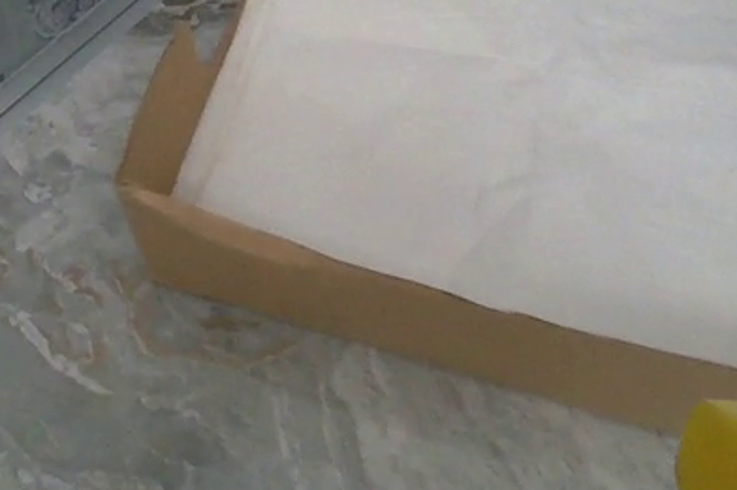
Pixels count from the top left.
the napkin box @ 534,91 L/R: right
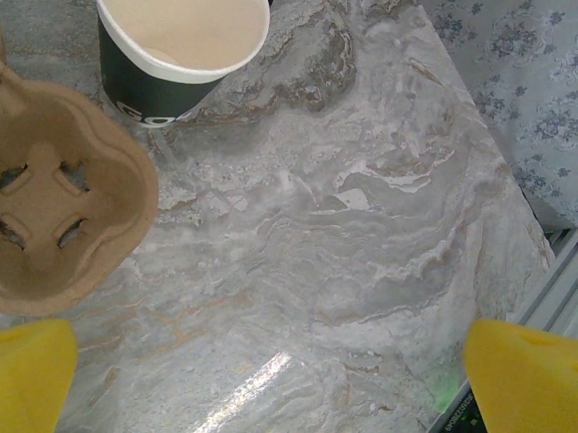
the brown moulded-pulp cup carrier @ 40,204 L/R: left
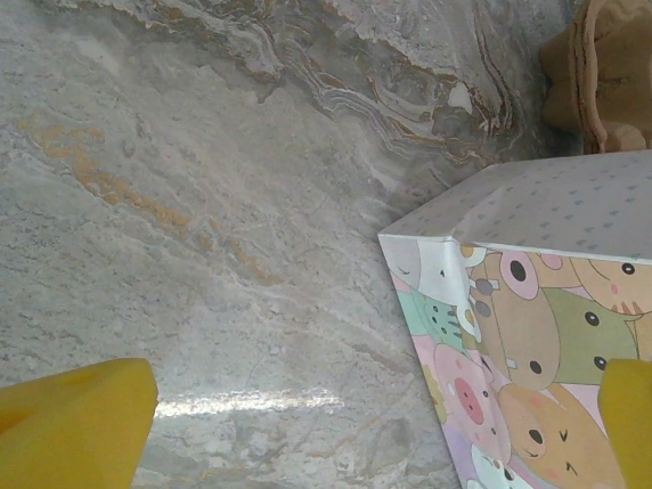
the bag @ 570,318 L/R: right
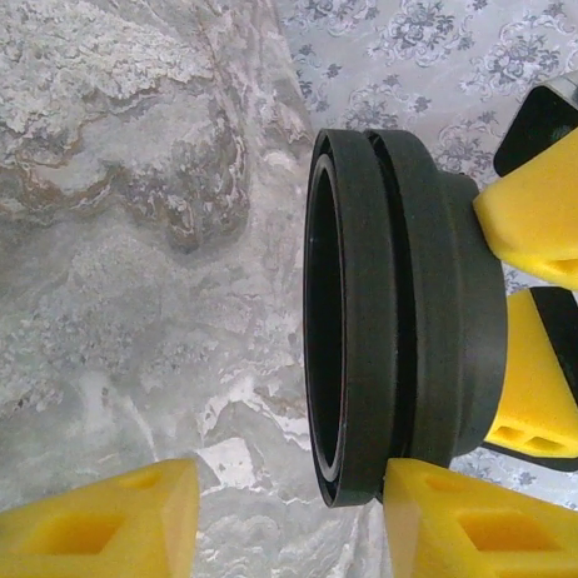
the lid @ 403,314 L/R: right
